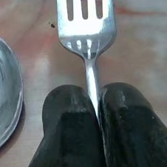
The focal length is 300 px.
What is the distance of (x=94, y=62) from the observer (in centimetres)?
13.3

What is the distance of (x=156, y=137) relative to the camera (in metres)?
0.07

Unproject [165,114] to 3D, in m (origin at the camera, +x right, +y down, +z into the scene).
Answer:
(0.038, 0.014, 0.140)

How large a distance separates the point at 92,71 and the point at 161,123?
0.186ft

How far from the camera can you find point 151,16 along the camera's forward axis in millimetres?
183

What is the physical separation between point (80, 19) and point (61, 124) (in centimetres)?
7.7

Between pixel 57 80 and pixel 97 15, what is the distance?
0.04 metres

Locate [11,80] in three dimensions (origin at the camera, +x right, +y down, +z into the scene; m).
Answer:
(-0.031, -0.001, 0.124)

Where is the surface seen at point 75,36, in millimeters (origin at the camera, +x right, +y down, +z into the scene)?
(-4, -22, 137)

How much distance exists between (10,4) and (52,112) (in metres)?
0.11

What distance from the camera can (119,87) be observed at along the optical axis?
0.10 metres

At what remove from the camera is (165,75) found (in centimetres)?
15.5

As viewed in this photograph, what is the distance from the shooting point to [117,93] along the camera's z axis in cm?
9.2

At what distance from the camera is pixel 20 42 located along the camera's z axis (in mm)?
158

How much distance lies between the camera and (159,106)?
0.14 m

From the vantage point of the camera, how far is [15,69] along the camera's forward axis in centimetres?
12.9
